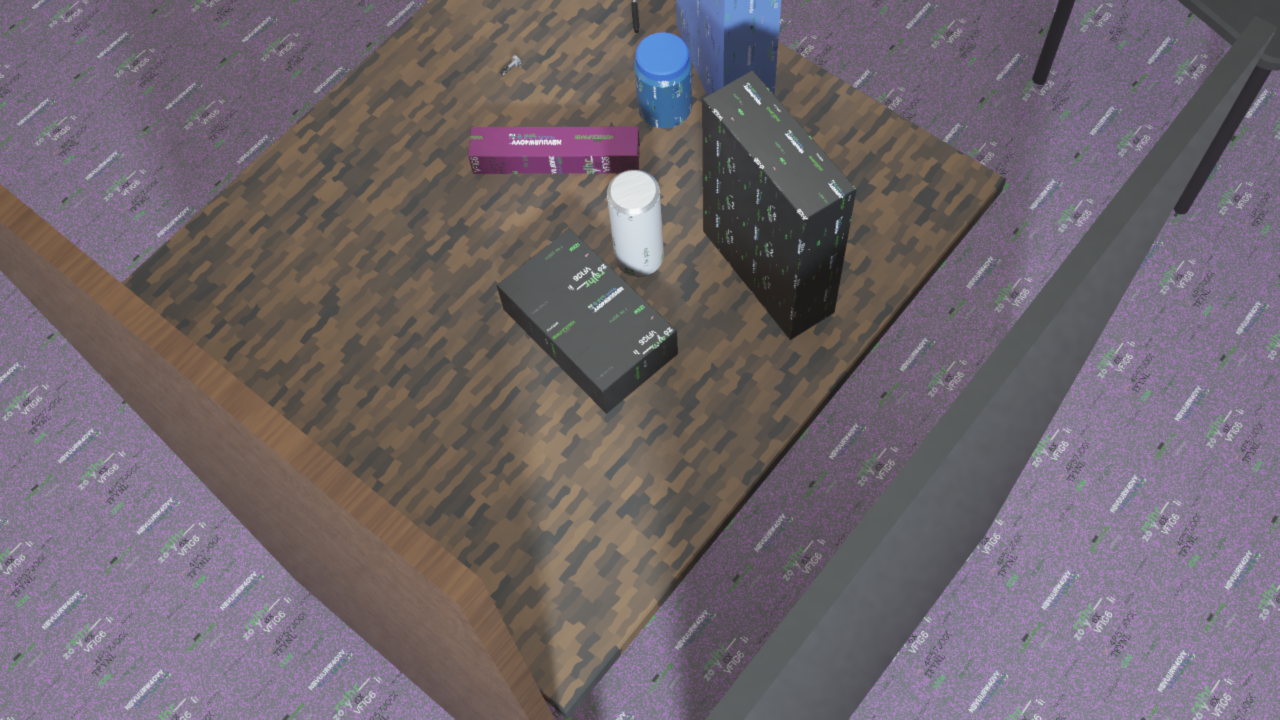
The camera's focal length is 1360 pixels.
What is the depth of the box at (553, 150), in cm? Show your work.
Real span: about 18.9 cm
Opposite edges: (469, 150), (639, 150)
Span in the image = 639 - 469 = 170 px
Distance = focal length * real span / span in the image = 1360 * 18.9 / 170 = 151.2 cm
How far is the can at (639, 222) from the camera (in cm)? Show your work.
Real span: about 5.1 cm
Opposite edges: (611, 225), (661, 221)
Span in the image = sqrt((661 - 611)^2 + (225 - 221)^2) = 50 px
Distance = focal length * real span / span in the image = 1360 * 5.1 / 50 = 138.7 cm
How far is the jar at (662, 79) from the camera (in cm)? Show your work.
Real span: about 10.6 cm
Opposite edges: (660, 33), (666, 127)
Span in the image = sqrt((666 - 660)^2 + (127 - 33)^2) = 94 px
Distance = focal length * real span / span in the image = 1360 * 10.6 / 94 = 153.4 cm
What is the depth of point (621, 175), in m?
1.362
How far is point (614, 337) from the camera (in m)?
1.371
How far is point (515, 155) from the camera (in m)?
1.497
